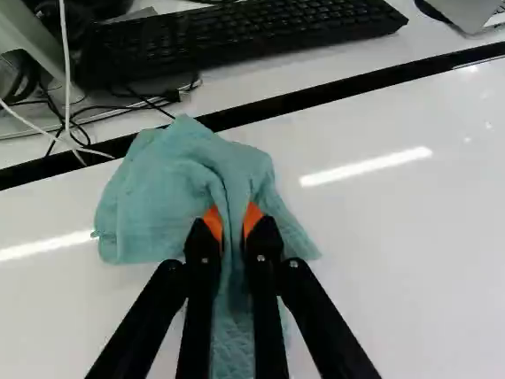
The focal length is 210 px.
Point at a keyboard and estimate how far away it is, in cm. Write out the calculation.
Pixel: (243, 29)
Edge pixels: (81, 58), (395, 9)
Apparent size = √((395 - 81)² + (58 - 9)²) = 318 px
Real size ≈ 42.9 cm
Distance = focal length × real size / apparent size = 210 × 42.9 / 318 = 28.3 cm
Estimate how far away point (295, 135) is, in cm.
24.8
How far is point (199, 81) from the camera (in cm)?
28.0
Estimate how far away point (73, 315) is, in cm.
18.5
